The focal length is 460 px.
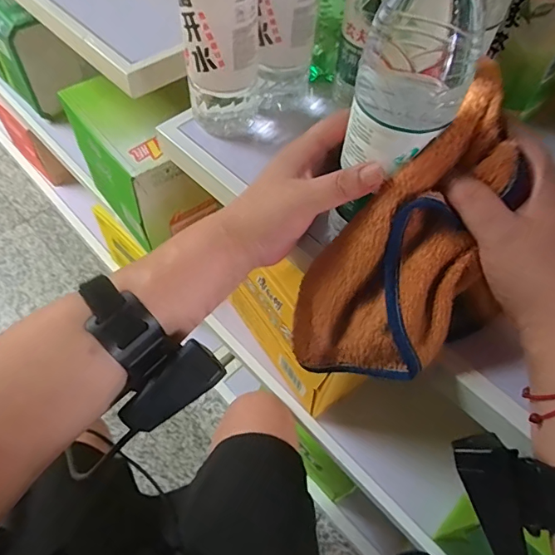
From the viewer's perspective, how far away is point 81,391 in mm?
289

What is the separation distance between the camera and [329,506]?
1046 millimetres

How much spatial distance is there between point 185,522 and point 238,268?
41.5 cm

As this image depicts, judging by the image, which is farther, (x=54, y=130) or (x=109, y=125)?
(x=54, y=130)

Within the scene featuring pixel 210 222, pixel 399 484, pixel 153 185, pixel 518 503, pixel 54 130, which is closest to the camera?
pixel 518 503

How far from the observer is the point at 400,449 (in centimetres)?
80.1

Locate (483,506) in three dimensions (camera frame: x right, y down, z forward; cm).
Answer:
(12.1, 13.5, 27.3)

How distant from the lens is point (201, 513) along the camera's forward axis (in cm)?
58.6

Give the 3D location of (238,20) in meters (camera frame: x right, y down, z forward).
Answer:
(-0.030, -0.196, 0.352)

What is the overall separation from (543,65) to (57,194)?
1.432 metres

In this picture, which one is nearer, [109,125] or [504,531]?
[504,531]

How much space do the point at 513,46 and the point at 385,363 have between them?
30.1 cm

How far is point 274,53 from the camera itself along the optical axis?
1.347 feet

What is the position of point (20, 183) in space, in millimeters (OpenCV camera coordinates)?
(-861, -316, 1549)

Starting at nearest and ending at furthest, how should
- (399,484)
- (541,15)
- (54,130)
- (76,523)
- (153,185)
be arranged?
(541,15) < (76,523) < (153,185) < (399,484) < (54,130)

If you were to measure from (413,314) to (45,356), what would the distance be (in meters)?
0.232

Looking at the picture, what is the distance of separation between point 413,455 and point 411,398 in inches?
3.72

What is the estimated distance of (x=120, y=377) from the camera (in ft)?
1.013

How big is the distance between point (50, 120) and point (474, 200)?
1.034 m

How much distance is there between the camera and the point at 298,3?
378mm

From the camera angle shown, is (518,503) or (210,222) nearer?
(518,503)

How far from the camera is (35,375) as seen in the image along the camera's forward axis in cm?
27.8

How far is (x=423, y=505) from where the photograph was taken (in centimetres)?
73.9
